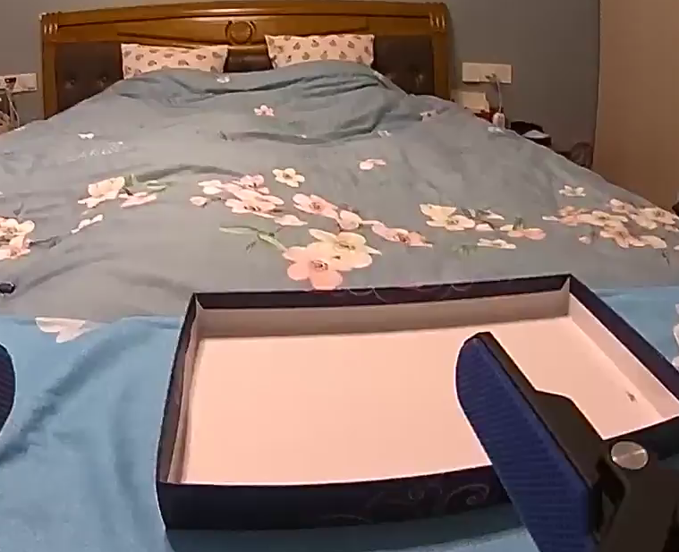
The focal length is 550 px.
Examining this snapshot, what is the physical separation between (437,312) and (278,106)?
5.091 ft

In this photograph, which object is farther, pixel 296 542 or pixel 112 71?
pixel 112 71

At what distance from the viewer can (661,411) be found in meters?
0.304

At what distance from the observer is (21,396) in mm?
286

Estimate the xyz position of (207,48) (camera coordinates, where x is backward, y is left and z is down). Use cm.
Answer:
(-202.4, 51.1, -90.5)

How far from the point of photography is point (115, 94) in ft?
6.013

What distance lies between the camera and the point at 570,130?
254.3 centimetres

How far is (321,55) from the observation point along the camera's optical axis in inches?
79.37

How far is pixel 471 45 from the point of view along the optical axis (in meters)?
2.311

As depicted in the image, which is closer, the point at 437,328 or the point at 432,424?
the point at 432,424

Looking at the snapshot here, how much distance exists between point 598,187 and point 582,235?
13.58 inches

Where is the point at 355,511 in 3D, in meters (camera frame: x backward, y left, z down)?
(-0.234, -0.011, 0.107)

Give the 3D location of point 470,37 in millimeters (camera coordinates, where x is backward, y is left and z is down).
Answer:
(-2294, -630, -1047)

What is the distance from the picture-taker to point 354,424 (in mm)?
308

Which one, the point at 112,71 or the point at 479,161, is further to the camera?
the point at 112,71

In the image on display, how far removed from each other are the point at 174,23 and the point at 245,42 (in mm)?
314

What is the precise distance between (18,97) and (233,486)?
255.3 cm

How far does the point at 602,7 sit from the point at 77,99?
2.524 m

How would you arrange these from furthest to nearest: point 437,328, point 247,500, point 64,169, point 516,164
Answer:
point 516,164 > point 64,169 > point 437,328 > point 247,500

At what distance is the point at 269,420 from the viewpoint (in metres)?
0.307

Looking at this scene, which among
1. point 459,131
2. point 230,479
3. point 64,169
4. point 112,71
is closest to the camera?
point 230,479

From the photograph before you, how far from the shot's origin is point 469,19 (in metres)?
2.258

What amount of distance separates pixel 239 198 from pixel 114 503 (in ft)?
1.988
